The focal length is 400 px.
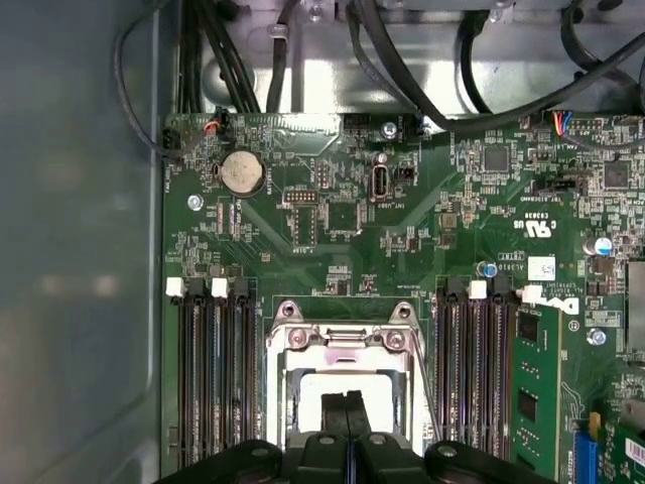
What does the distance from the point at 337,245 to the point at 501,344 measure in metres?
0.09

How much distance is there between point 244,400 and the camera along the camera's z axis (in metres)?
0.19

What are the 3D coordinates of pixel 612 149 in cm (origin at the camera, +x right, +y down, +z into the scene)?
(14.1, -4.6, 19.1)

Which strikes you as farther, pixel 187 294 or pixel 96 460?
pixel 187 294

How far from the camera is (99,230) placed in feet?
0.48

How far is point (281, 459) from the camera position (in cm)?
10.2

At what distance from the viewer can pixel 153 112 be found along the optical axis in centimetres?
18.9

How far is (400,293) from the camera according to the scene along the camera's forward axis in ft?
0.64

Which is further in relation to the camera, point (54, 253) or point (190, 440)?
point (190, 440)

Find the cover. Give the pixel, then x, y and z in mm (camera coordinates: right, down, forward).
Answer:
(340, 348), at (9, 48, 187)

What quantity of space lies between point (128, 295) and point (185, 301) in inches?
1.05

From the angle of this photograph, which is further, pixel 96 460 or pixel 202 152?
pixel 202 152

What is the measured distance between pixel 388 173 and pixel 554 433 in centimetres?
12.7

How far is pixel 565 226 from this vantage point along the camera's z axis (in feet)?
0.63

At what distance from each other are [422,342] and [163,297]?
12.8cm

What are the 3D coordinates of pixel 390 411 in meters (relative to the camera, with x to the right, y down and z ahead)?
(0.033, 0.077, 0.185)

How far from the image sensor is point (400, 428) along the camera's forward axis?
189mm

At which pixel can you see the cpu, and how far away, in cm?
(306, 388), 18.6 cm

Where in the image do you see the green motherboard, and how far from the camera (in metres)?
[403,231], 0.194 metres

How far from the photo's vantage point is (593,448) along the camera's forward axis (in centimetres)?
18.1
